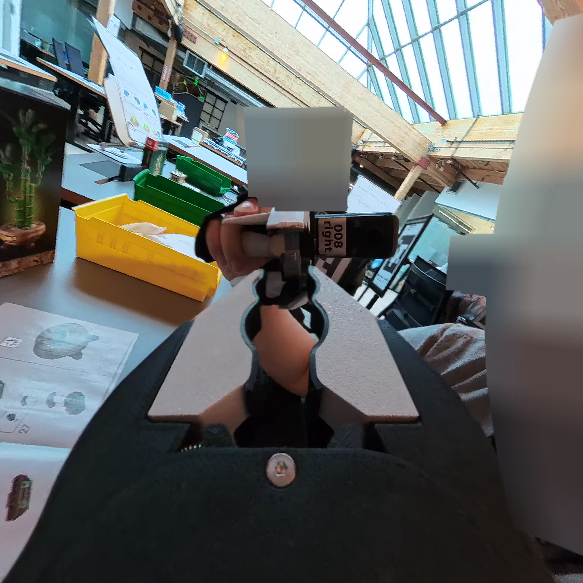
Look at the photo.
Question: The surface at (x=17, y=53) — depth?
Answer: 465.4 centimeters from the camera.

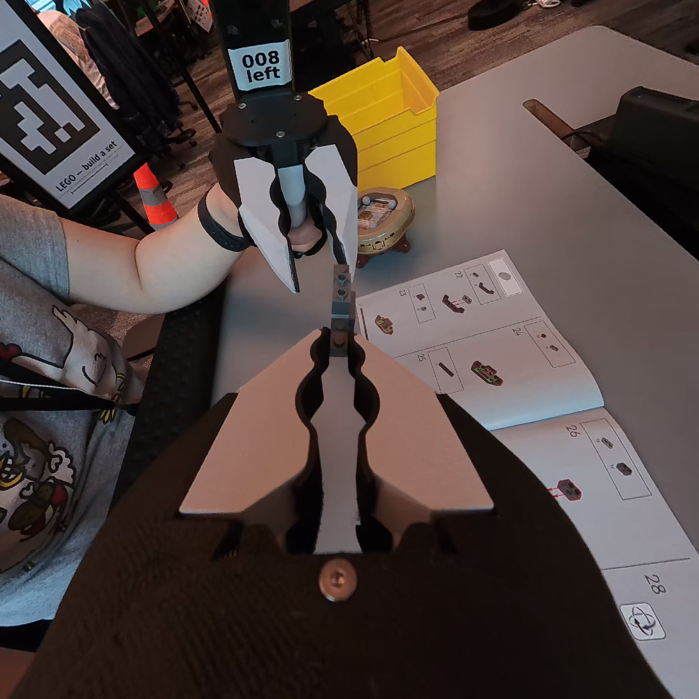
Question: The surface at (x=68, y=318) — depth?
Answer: 39.0 centimeters from the camera.

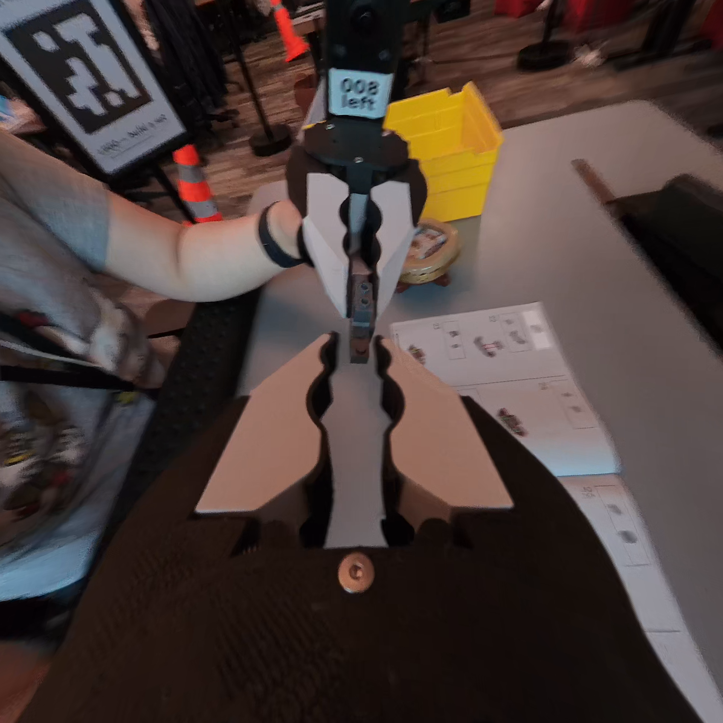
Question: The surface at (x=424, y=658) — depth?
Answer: 4.1 centimeters from the camera.

